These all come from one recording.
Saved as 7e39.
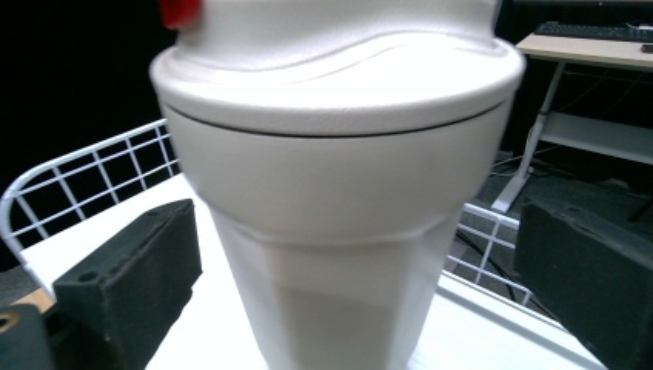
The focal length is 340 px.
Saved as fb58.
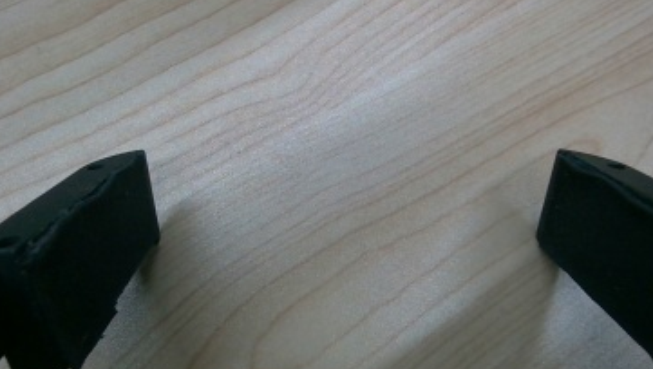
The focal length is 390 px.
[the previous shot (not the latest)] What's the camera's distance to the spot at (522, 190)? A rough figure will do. 1.6 meters.
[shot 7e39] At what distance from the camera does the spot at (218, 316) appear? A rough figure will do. The camera is 0.2 meters from the spot at (218, 316).
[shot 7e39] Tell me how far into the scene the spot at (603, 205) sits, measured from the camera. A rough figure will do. Estimated at 1.5 meters.
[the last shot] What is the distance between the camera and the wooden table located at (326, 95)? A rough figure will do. 0.1 meters, roughly.
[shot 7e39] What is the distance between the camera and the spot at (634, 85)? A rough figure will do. About 1.3 meters from the camera.
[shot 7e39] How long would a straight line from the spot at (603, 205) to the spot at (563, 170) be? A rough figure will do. About 0.3 meters, straight-line.
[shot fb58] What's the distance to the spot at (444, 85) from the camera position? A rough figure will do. About 0.1 meters from the camera.
